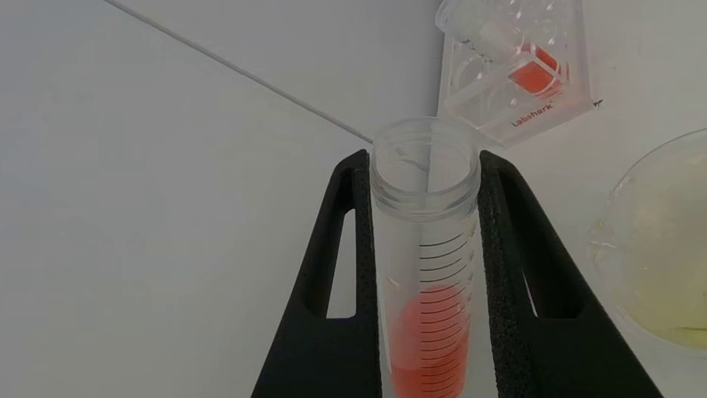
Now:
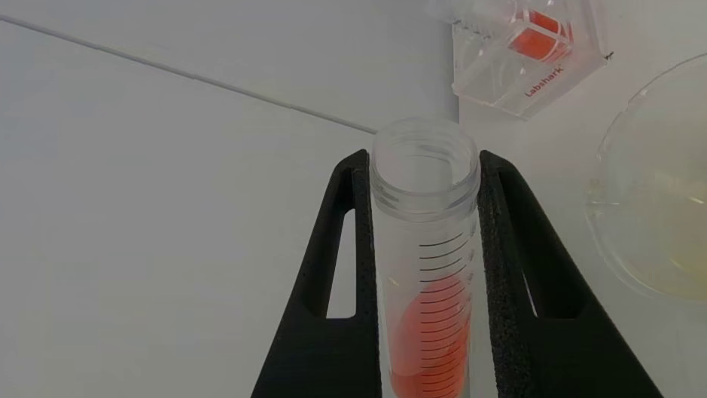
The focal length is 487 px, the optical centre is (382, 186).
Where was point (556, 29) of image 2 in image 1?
[555, 67]
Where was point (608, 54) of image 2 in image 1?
[597, 101]
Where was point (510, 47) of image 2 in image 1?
[510, 76]
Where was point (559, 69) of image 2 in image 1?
[548, 106]
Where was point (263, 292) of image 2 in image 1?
[220, 275]
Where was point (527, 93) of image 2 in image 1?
[514, 123]
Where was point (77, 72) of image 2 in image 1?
[57, 9]
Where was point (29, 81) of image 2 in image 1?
[1, 7]
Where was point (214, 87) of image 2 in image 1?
[201, 54]
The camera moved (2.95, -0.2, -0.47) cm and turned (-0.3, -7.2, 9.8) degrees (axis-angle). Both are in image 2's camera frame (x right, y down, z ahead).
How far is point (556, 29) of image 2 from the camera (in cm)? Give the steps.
Match in image 1: (555, 67)
Lens distortion: small
Without the rotation = (555, 67) rotated by (0.3, 7.2, -9.8) degrees = (603, 23)
Disparity in x = 603 - 556 = 47 px
Pixels from centre = 603 - 382 = 221 px
Depth = (focal length * move right - pixels from centre * move ahead) / disparity = (487 * 2.95 - 221 * (-0.47)) / 47 = (1436.65 - (-103.87)) / 47 = 1540.52 / 47 = 32.8 cm
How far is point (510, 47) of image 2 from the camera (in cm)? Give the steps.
Match in image 1: (510, 76)
Lens distortion: small
Without the rotation = (510, 76) rotated by (0.3, 7.2, -9.8) degrees = (556, 42)
Disparity in x = 556 - 510 = 46 px
Pixels from centre = 556 - 382 = 174 px
Depth = (focal length * move right - pixels from centre * move ahead) / disparity = (487 * 2.95 - 174 * (-0.47)) / 46 = (1436.65 - (-81.78)) / 46 = 1518.43 / 46 = 33.0 cm
